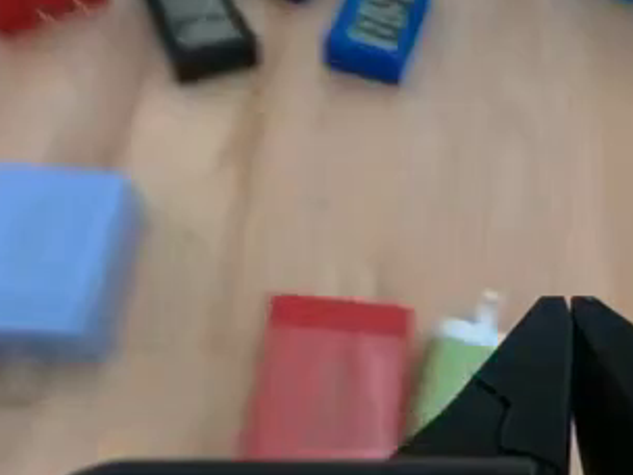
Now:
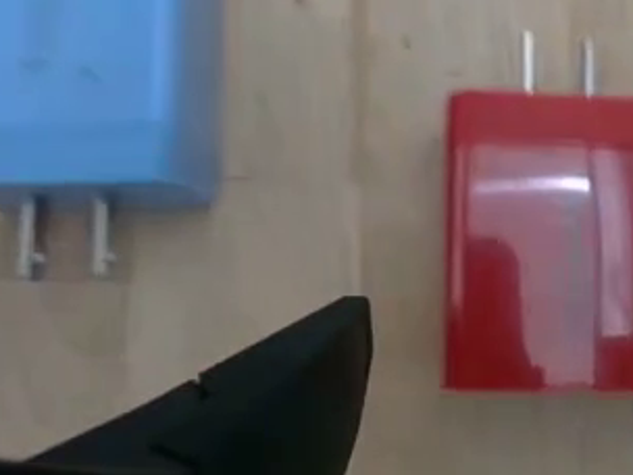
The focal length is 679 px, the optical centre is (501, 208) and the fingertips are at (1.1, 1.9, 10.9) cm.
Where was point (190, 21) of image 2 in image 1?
[115, 246]
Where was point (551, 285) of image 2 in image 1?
[314, 411]
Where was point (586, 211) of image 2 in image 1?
[343, 368]
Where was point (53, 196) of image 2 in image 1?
[2, 346]
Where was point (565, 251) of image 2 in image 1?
[325, 390]
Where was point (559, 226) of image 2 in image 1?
[324, 375]
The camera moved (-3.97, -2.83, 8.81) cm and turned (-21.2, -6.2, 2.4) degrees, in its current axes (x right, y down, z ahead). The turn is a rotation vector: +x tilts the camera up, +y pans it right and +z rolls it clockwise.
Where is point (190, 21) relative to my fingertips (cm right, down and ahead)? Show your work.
Match in image 1: (115, 246)
Lens distortion: small, but the parallax is too slight for a reliable depth
Depth by eye: about 12.9 cm
Right of the camera = (x - centre x) * depth / focal length = (190 - 501) * 12.9 / 679 = -5.9 cm
Down from the camera = (y - centre y) * depth / focal length = (21 - 208) * 12.9 / 679 = -3.6 cm
From the fingertips = (right, down, depth) - fingertips = (-5.9, -3.6, 12.9) - (1.1, 1.9, 10.9) = (-7.0, -5.5, 2.0) cm
Would closing now pinch that exact spot? no
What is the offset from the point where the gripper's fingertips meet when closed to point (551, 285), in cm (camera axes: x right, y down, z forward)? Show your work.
Match in image 1: (314, 411)
Lens distortion: small
Corrected for the turn = (314, 411) rotated by (21.2, 6.2, -2.4) degrees = (401, 158)
Parallax in x = 401 - 551 = -150 px
Pixels from centre = 401 - 501 = -100 px
Depth = (focal length * move right - pixels from centre * move ahead) / parallax = (679 * (-3.97) - (-100) * 8.81) / (-150) = (-2695.63 - (-881)) / (-150) = -1814.63 / (-150) = 12.1 cm
Right of the camera = (x - centre x) * depth / focal length = (551 - 501) * 12.1 / 679 = 0.9 cm
Down from the camera = (y - centre y) * depth / focal length = (285 - 208) * 12.1 / 679 = 1.4 cm
From the fingertips = (right, down, depth) - fingertips = (0.9, 1.4, 12.1) - (1.1, 1.9, 10.9) = (-0.2, -0.5, 1.2) cm
Would closing now pinch that exact spot? maybe
